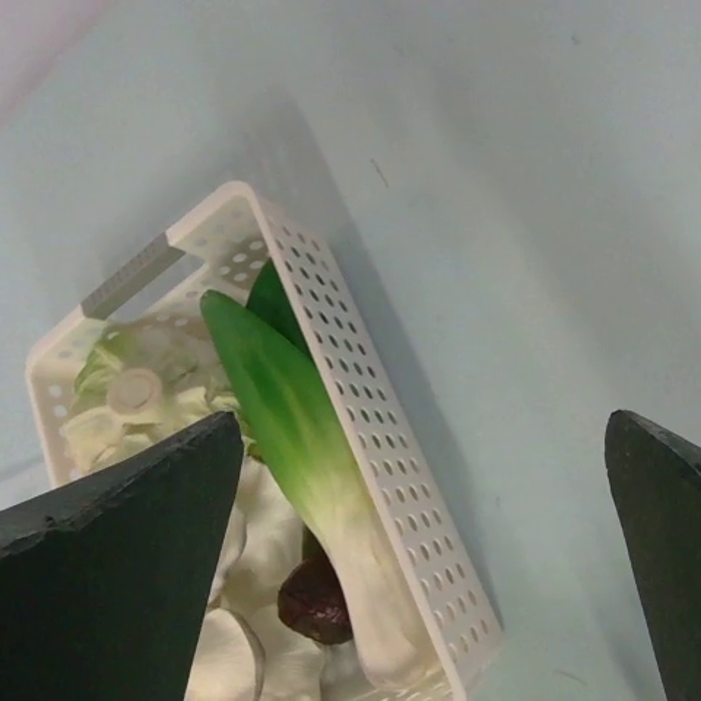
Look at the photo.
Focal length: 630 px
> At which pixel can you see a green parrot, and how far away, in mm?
No green parrot in view, so I can't say.
